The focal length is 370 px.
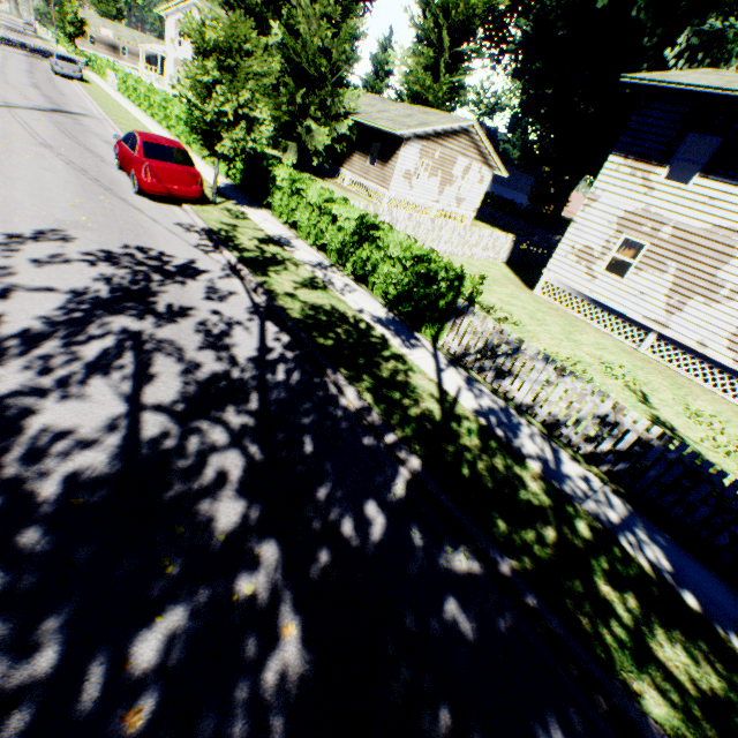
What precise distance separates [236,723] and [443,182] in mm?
30591

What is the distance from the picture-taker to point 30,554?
312cm

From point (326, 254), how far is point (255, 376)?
7.84m

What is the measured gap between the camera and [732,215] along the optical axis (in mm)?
12133

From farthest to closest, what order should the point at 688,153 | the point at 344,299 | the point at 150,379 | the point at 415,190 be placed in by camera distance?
the point at 415,190, the point at 688,153, the point at 344,299, the point at 150,379

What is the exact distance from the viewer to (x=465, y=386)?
768 centimetres

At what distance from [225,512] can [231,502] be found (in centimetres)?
14

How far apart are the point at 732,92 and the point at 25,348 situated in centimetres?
1838

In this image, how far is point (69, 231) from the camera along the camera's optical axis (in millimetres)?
8250

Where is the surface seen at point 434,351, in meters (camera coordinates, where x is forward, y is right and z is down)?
(8.66, 1.53, -0.42)

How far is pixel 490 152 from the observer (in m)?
27.9

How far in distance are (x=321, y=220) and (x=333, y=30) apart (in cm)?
1798

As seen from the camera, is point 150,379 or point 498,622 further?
point 150,379

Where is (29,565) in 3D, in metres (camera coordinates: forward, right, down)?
(3.05, -2.81, 1.63)

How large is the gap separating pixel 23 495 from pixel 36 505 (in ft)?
0.59

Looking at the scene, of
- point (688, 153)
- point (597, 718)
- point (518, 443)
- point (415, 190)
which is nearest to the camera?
point (597, 718)

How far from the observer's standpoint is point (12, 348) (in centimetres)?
491

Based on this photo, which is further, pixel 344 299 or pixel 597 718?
pixel 344 299

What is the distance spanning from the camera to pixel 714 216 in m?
12.5

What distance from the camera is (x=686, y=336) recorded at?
1338 cm

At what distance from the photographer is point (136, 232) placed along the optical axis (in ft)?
30.6

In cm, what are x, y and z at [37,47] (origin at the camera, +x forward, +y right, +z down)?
(4975, -4470, -4330)

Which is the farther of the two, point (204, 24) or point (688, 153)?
point (204, 24)
